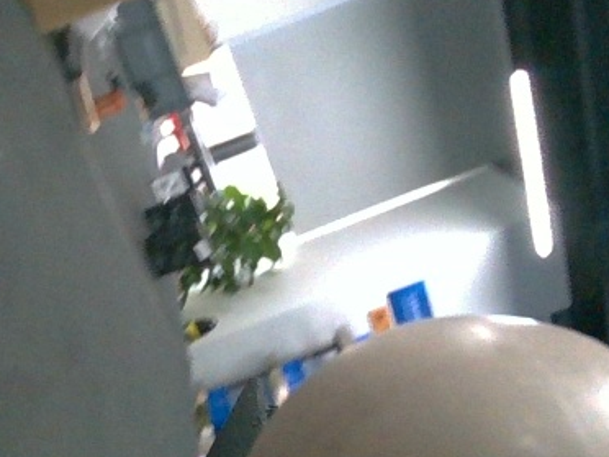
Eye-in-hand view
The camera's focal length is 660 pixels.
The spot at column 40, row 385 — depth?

In camera coordinates, the spot at column 40, row 385 has a depth of 57.2 centimeters.

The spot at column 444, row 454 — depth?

In camera coordinates, the spot at column 444, row 454 has a depth of 8.4 centimeters.

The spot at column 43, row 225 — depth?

In camera coordinates, the spot at column 43, row 225 has a depth of 76.7 centimeters.

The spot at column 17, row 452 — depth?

In camera coordinates, the spot at column 17, row 452 has a depth of 48.3 centimeters.

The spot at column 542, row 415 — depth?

In camera coordinates, the spot at column 542, row 415 has a depth of 8.0 centimeters.

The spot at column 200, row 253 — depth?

In camera coordinates, the spot at column 200, row 253 has a depth of 149.1 centimeters.

